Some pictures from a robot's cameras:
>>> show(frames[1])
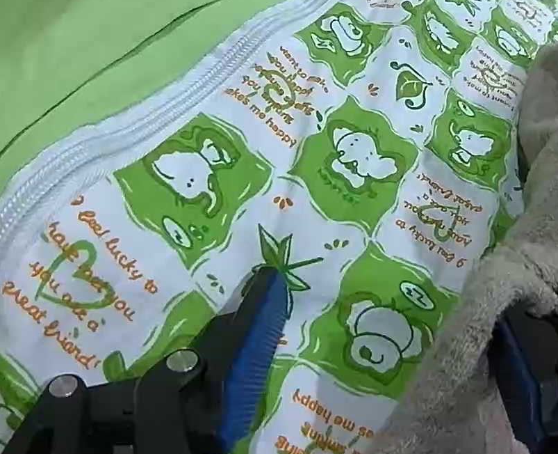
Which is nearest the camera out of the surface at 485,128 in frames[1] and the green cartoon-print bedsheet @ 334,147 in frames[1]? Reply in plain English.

Between the surface at 485,128 in frames[1] and the green cartoon-print bedsheet @ 334,147 in frames[1], the one more in the foreground is the green cartoon-print bedsheet @ 334,147 in frames[1].

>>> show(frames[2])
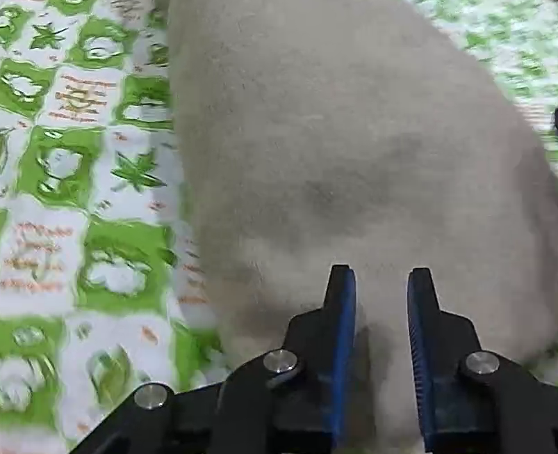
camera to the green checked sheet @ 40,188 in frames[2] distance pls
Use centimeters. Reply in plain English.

Judging by eye, the green checked sheet @ 40,188 in frames[2] is 17.8 cm from the camera.

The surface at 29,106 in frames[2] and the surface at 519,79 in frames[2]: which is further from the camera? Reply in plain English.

Depth comparison of the surface at 29,106 in frames[2] and the surface at 519,79 in frames[2]: the farther is the surface at 519,79 in frames[2].

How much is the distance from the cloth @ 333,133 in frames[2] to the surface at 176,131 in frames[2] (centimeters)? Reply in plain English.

The cloth @ 333,133 in frames[2] and the surface at 176,131 in frames[2] are 7.4 cm apart.

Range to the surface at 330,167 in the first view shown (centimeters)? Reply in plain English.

The surface at 330,167 in the first view shown sits 14.2 cm from the camera.

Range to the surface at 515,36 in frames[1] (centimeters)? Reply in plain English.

The surface at 515,36 in frames[1] sits 21.5 cm from the camera.

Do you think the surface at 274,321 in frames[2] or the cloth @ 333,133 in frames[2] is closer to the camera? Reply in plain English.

In the comparison between the surface at 274,321 in frames[2] and the cloth @ 333,133 in frames[2], the closer to the camera is the surface at 274,321 in frames[2].

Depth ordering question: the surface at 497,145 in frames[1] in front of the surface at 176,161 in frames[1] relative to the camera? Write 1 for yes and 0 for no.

0

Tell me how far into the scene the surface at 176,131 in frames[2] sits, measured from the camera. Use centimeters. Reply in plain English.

The depth of the surface at 176,131 in frames[2] is 19.4 cm.

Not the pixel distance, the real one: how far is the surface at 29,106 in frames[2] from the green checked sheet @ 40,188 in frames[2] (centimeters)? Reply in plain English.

The green checked sheet @ 40,188 in frames[2] lies at a distance from the surface at 29,106 in frames[2] of about 5.3 cm.

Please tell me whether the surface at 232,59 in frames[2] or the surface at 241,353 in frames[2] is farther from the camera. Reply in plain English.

In terms of distance to the camera, between the surface at 232,59 in frames[2] and the surface at 241,353 in frames[2] the larger belongs to the surface at 232,59 in frames[2].

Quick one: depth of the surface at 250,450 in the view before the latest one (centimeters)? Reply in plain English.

The surface at 250,450 in the view before the latest one has a depth from the camera of 9.8 cm.

